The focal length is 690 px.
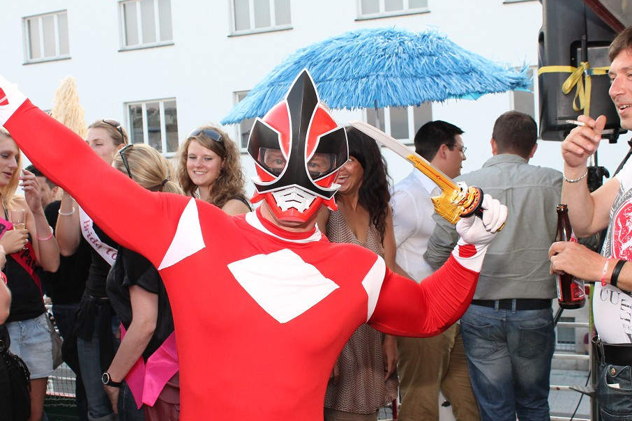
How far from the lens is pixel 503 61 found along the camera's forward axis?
12082 millimetres

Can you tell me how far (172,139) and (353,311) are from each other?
553 inches

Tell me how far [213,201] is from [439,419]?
223 cm

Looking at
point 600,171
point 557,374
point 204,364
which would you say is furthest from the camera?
point 557,374

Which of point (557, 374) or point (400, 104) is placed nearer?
point (400, 104)

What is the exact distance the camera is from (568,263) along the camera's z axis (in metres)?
2.55

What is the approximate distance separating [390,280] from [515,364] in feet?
5.85

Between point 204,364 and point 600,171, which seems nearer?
point 204,364

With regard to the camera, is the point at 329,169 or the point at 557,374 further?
the point at 557,374

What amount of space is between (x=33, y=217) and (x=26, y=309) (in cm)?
59

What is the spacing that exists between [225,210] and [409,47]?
2.20 meters

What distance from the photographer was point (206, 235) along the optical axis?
218 cm

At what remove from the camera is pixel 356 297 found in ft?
7.31

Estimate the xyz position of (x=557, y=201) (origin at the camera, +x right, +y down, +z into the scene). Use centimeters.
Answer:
(133, -5, 387)

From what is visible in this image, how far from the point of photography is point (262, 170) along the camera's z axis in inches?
87.3

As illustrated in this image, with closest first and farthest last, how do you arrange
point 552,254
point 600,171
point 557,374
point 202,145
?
point 552,254, point 202,145, point 600,171, point 557,374

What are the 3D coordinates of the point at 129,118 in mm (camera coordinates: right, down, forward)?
(-4276, -2102, 15836)

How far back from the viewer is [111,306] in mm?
3499

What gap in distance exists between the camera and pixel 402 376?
4.13 metres

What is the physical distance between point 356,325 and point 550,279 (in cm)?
191

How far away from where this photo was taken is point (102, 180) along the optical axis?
6.73 feet

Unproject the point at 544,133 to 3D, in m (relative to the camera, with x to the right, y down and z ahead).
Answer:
(1.29, -0.43, 3.95)

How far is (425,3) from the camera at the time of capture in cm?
1331
